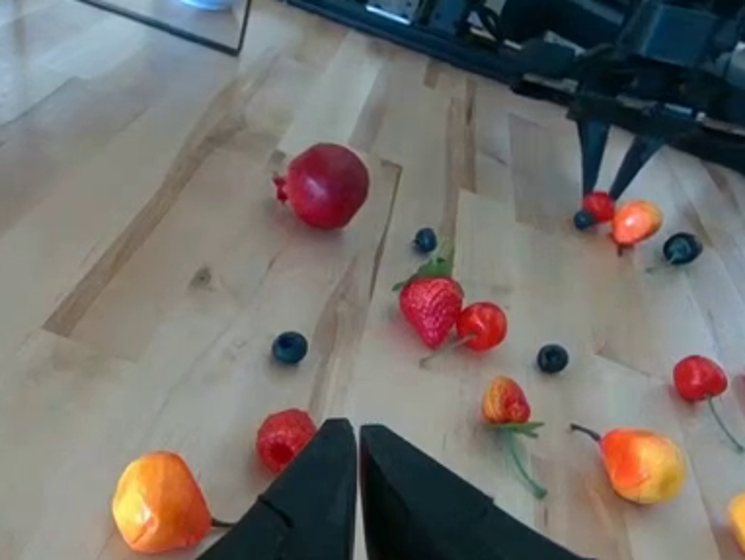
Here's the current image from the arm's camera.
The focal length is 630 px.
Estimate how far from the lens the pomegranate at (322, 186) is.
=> Looks like 36.1 cm.
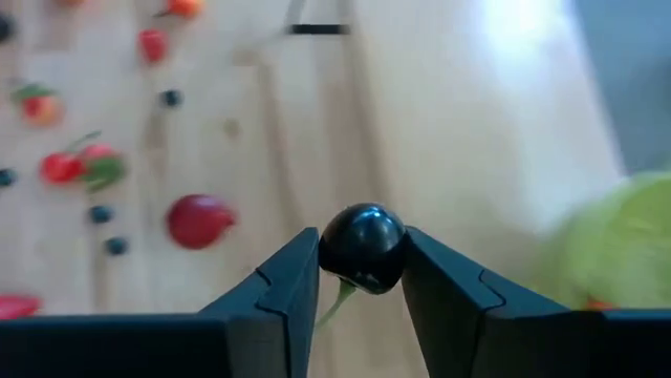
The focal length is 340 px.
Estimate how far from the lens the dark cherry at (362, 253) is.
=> Looks like 9.1 cm.
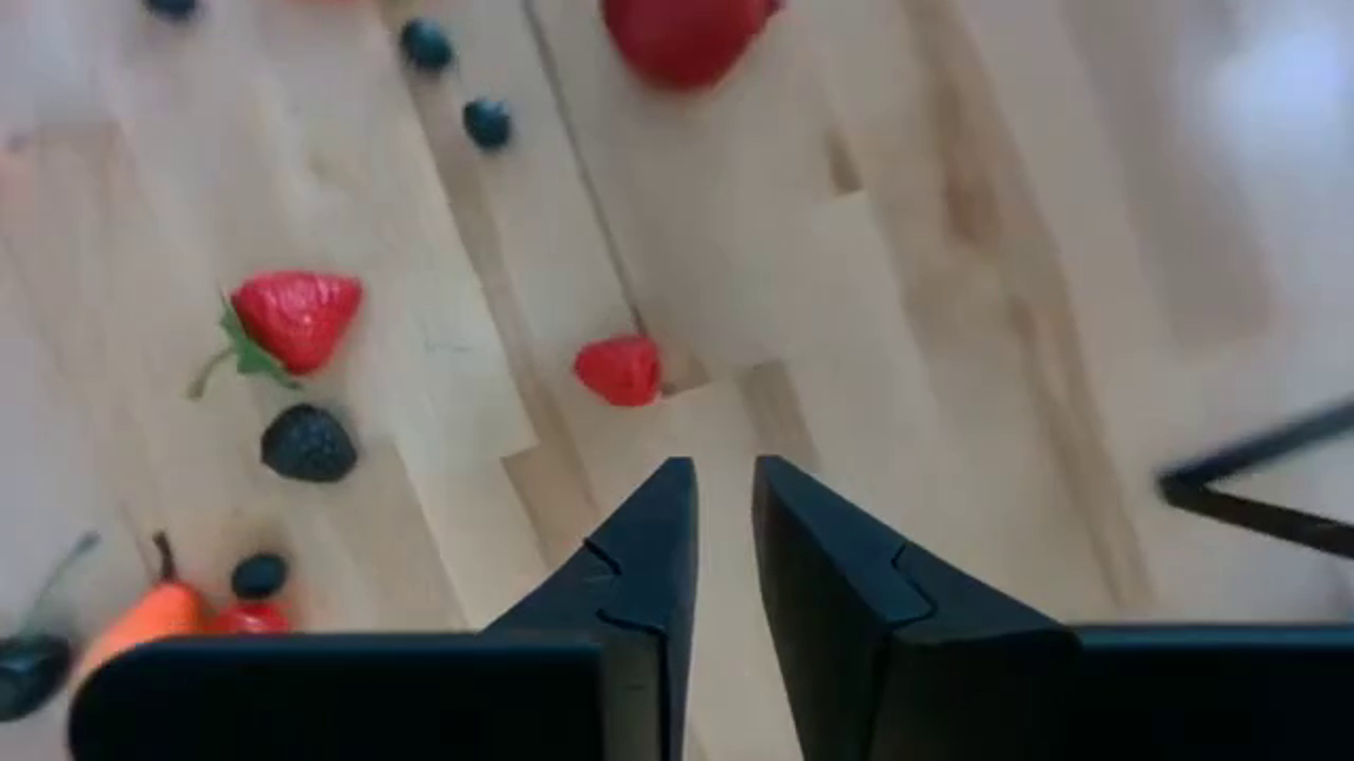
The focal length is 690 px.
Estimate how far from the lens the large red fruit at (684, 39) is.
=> Looks like 19.5 cm.
